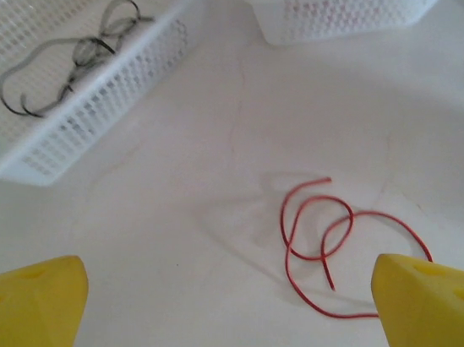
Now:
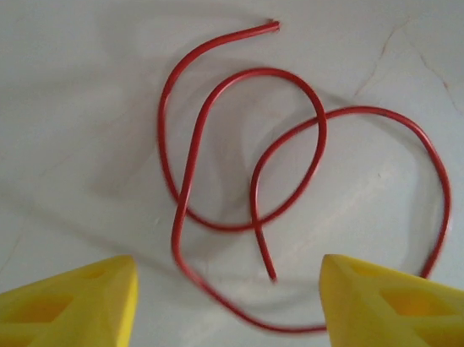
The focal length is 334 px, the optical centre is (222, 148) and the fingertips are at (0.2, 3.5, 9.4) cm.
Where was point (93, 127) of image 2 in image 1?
[254, 216]
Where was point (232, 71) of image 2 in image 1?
[312, 197]
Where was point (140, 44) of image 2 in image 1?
[274, 186]
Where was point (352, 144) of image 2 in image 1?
[369, 228]
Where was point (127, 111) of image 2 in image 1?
[268, 211]
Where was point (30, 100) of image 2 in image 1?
[231, 205]
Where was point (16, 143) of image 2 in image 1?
[225, 220]
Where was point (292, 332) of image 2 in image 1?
[346, 318]
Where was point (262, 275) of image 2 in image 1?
[327, 289]
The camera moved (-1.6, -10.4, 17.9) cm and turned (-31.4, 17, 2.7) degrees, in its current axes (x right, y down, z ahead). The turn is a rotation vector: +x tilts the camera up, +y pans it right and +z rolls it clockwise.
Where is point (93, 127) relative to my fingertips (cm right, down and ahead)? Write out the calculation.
In image 1: (254, 216)
Lens distortion: small
Without the rotation = (254, 216) rotated by (31.4, -17, -2.7) degrees = (149, 26)
Shift in y = 26 - 127 = -101 px
Pixels from centre = 26 - 148 = -122 px
Depth = (focal length * move down - pixels from centre * move ahead) / shift = (334 * (-10.4) - (-122) * 17.9) / (-101) = (-3473.6 - (-2183.8)) / (-101) = -1289.8 / (-101) = 12.8 cm
Right of the camera = (x - centre x) * depth / focal length = (93 - 222) * 12.8 / 334 = -4.9 cm
Down from the camera = (y - centre y) * depth / focal length = (127 - 148) * 12.8 / 334 = -0.8 cm
Offset = (right, down, depth) - fingertips = (-4.9, -0.8, 12.8) - (0.2, 3.5, 9.4) = (-5.1, -4.3, 3.4) cm
Between the fingers? no
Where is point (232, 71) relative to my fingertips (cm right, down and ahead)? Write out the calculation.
In image 1: (312, 197)
Lens distortion: small
Without the rotation = (312, 197) rotated by (31.4, -17, -2.7) degrees = (209, 4)
Shift in y = 4 - 71 = -67 px
Pixels from centre = 4 - 148 = -144 px
Depth = (focal length * move down - pixels from centre * move ahead) / shift = (334 * (-10.4) - (-144) * 17.9) / (-67) = (-3473.6 - (-2577.6)) / (-67) = -896 / (-67) = 13.4 cm
Right of the camera = (x - centre x) * depth / focal length = (232 - 222) * 13.4 / 334 = 0.4 cm
Down from the camera = (y - centre y) * depth / focal length = (71 - 148) * 13.4 / 334 = -3.1 cm
Offset = (right, down, depth) - fingertips = (0.4, -3.1, 13.4) - (0.2, 3.5, 9.4) = (0.2, -6.6, 4.0) cm
Between the fingers? no
